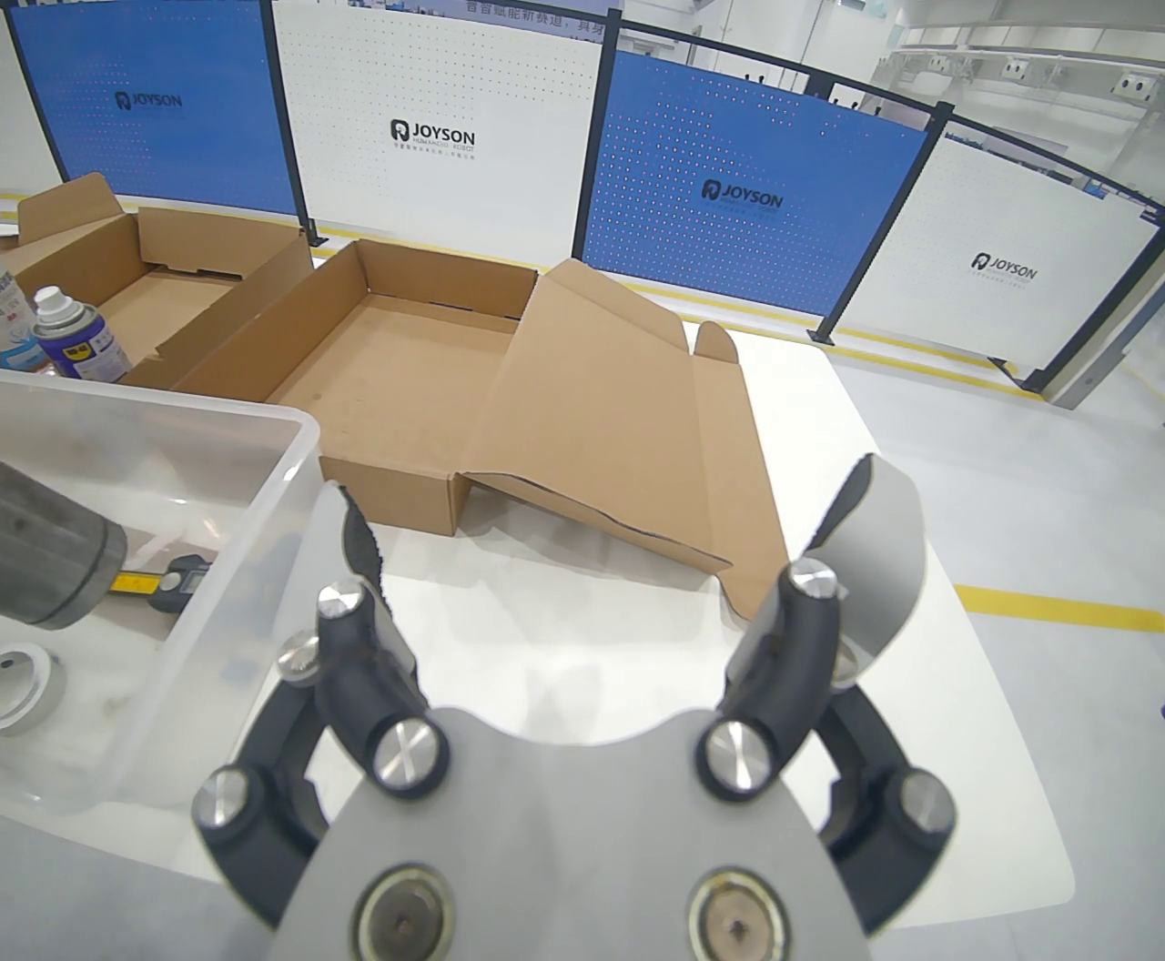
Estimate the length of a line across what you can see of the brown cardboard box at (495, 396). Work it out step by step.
Actual size ≈ 48.0 cm
Edge pixels: (239, 331), (764, 465)
Size in the image = sqrt((764 - 239)^2 + (465 - 331)^2) = 542 px
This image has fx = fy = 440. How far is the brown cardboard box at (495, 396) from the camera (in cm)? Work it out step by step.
Distance = focal length * actual size / size in the image = 440 * 48.0 / 542 = 39.0 cm
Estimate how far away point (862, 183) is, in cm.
194.6
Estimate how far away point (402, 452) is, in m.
0.364
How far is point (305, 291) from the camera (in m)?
0.413
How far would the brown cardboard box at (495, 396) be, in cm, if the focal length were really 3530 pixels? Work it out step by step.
Distance = focal length * actual size / size in the image = 3530 * 48.0 / 542 = 312.6 cm
